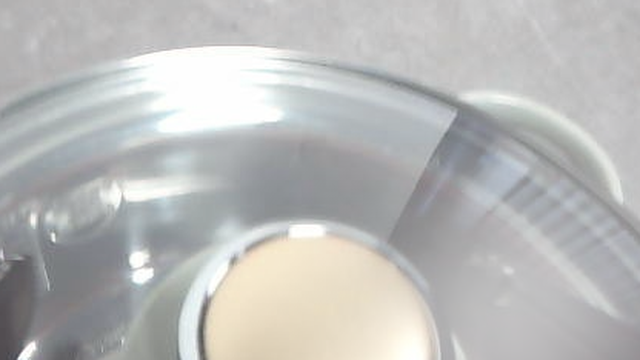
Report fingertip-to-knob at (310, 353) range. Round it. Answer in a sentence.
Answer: I estimate 1 inch.
